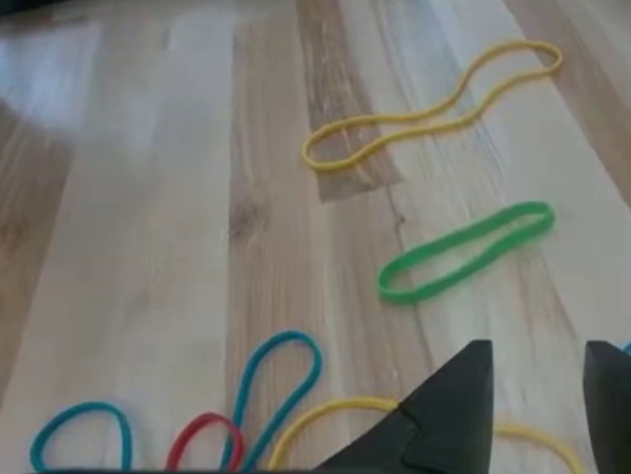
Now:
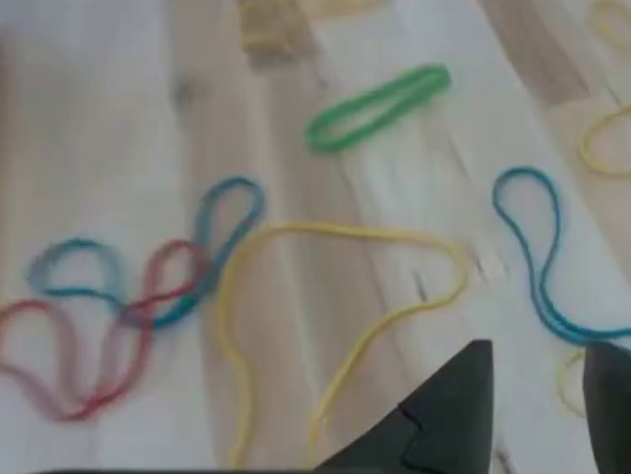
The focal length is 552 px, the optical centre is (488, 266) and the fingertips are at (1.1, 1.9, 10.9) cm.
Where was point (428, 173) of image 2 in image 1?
[528, 335]
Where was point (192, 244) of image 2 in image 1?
[229, 420]
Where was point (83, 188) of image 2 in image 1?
[115, 334]
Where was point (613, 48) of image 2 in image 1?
out of view
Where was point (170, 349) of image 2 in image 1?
out of view
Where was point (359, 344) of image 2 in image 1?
out of view
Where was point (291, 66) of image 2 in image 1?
[366, 198]
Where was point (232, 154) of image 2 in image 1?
[290, 304]
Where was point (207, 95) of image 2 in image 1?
[267, 230]
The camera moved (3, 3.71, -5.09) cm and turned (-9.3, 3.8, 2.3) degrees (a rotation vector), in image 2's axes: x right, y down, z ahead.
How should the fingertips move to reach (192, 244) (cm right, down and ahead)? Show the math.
Same point in image 1: (229, 420)
Lens distortion: small
With the camera's turn undone = (229, 420) rotated by (9.3, -3.8, -2.3) degrees = (197, 341)
Parallax in y = 341 - 244 = 97 px
Pixels from centre = 341 - 266 = 75 px
Depth = (focal length × move down - pixels from centre × move ahead) / parallax = (552 × 3.71 - 75 × (-5.09)) / 97 = (2047.92 - (-381.75)) / 97 = 2429.67 / 97 = 25.0 cm
Right of the camera = (x - centre x) × depth / focal length = (192 - 488) × 25.0 / 552 = -13.4 cm
Down from the camera = (y - centre y) × depth / focal length = (244 - 266) × 25.0 / 552 = -1.0 cm
Offset = (right, down, depth) - fingertips = (-13.4, -1.0, 25.0) - (1.1, 1.9, 10.9) = (-14.5, -2.9, 14.1) cm
If I closed now, would that point be between the fingertips? no
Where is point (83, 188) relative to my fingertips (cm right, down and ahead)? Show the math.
Same point in image 1: (115, 334)
Lens distortion: small
With the camera's turn undone = (115, 334) rotated by (9.3, -3.8, -2.3) degrees = (64, 261)
Parallax in y = 261 - 188 = 73 px
Pixels from centre = 261 - 266 = -5 px
Depth = (focal length × move down - pixels from centre × move ahead) / parallax = (552 × 3.71 - (-5) × (-5.09)) / 73 = (2047.92 - 25.45) / 73 = 2022.47 / 73 = 27.7 cm
Right of the camera ≈ -20.6 cm
Down from the camera ≈ -4.0 cm
Offset = (right, down, depth) - fingertips = (-20.6, -4.0, 27.7) - (1.1, 1.9, 10.9) = (-21.7, -5.9, 16.8) cm
If I closed now, would that point be between the fingertips? no
